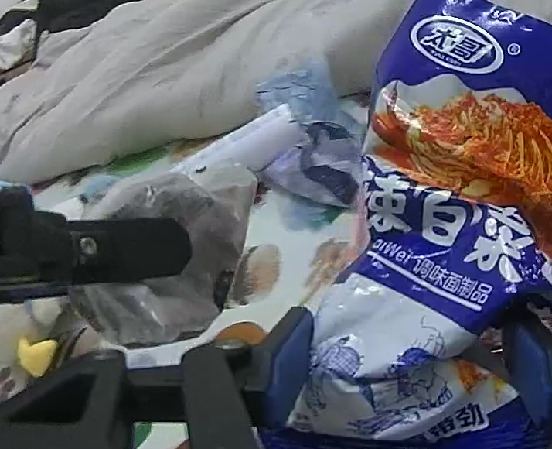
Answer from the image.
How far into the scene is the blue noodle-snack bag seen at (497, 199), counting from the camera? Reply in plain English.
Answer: In camera coordinates, the blue noodle-snack bag seen at (497, 199) has a depth of 13.5 centimeters.
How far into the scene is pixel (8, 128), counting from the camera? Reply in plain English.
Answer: In camera coordinates, pixel (8, 128) has a depth of 108.7 centimeters.
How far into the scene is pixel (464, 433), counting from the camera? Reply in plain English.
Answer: In camera coordinates, pixel (464, 433) has a depth of 12.6 centimeters.
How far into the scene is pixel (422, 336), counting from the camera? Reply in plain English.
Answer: In camera coordinates, pixel (422, 336) has a depth of 12.4 centimeters.
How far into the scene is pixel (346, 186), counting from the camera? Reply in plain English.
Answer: In camera coordinates, pixel (346, 186) has a depth of 61.8 centimeters.
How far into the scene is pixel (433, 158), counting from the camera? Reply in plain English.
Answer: In camera coordinates, pixel (433, 158) has a depth of 14.3 centimeters.
